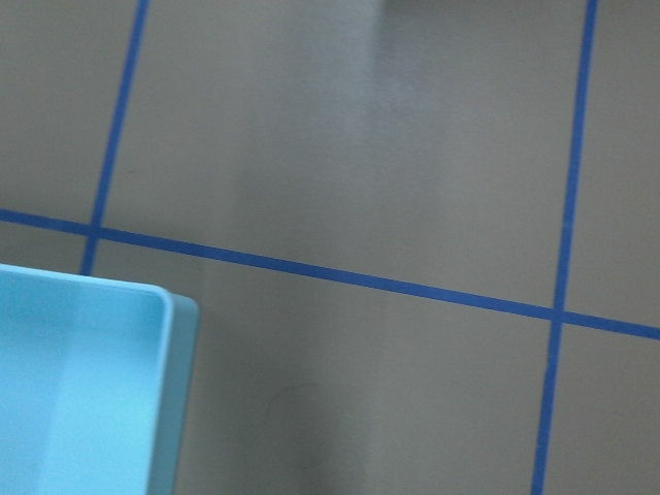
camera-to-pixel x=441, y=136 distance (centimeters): 41.6
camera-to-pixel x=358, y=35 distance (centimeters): 42.3
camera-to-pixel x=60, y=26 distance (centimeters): 41.9
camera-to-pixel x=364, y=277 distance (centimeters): 40.6
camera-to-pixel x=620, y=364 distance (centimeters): 40.1
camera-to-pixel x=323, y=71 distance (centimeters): 42.0
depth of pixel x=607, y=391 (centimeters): 39.9
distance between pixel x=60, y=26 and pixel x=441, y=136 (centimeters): 35.1
